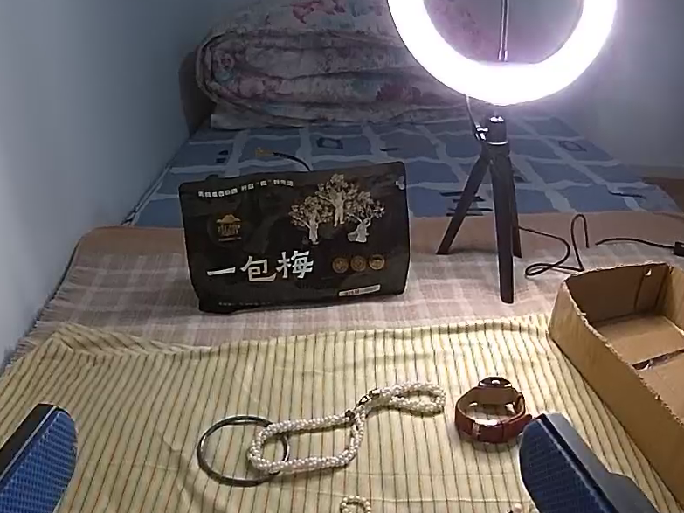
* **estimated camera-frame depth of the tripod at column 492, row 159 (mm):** 564
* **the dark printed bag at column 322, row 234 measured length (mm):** 235
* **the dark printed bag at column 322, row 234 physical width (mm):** 142
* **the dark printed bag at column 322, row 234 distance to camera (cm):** 56
